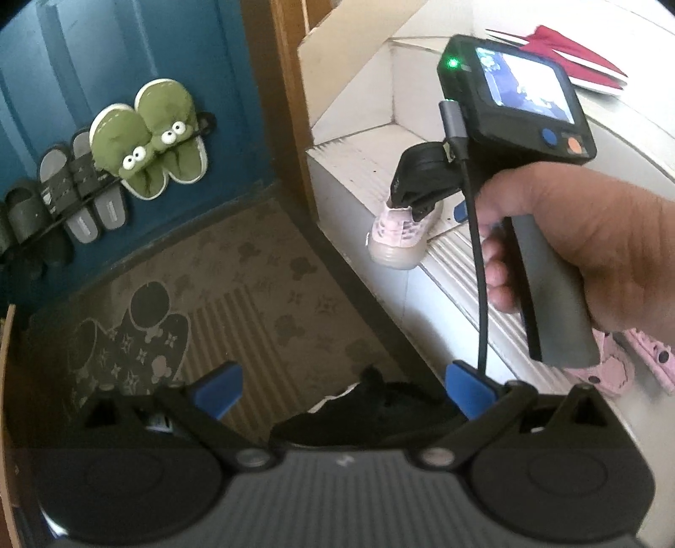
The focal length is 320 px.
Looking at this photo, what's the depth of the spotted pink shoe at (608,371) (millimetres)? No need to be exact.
212
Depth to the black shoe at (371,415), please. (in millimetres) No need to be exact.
308
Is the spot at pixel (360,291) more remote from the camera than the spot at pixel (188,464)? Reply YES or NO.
YES
